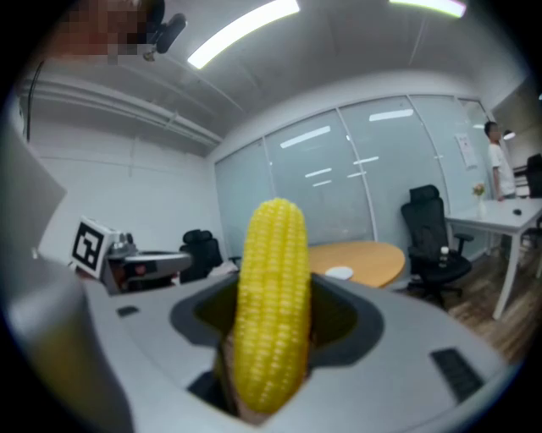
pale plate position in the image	x=340, y=273
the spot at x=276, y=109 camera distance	5.3 ft
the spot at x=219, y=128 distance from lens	7.0 ft
